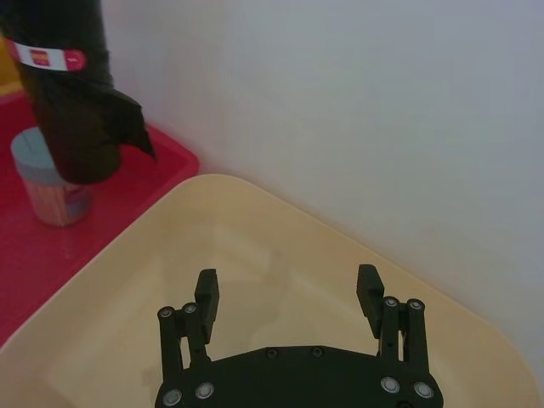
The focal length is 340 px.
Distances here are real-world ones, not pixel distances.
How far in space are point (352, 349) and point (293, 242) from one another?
11.2 cm

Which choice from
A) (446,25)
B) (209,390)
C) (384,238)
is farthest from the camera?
(384,238)

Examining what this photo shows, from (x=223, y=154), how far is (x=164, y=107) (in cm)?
7.5

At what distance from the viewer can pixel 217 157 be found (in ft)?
1.112

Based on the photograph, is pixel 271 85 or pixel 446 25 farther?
pixel 271 85

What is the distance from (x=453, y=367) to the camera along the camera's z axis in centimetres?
31.5

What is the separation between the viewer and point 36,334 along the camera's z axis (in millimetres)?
188

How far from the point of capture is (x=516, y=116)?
0.201m

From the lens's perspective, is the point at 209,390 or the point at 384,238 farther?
the point at 384,238

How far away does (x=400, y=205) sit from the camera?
10.97 inches

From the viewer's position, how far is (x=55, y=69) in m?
0.160

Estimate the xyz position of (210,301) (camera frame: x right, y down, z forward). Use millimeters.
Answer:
(-29, 45, 153)

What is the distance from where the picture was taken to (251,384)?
0.098 m

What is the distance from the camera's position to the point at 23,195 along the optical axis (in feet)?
0.996

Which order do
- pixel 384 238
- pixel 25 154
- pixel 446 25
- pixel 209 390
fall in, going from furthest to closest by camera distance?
pixel 384 238
pixel 25 154
pixel 446 25
pixel 209 390

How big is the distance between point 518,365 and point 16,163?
17.35 inches

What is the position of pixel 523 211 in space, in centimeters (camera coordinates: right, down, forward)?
(17.4, 0.5, 23.1)

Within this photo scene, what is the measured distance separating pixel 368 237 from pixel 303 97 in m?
0.142

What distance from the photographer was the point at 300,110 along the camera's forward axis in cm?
27.3

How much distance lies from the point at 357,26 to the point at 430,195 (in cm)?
13.5

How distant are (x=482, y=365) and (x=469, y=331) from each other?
1.62 inches

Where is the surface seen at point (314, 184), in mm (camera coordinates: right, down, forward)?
(38, -18, 311)

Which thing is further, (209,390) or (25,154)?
(25,154)
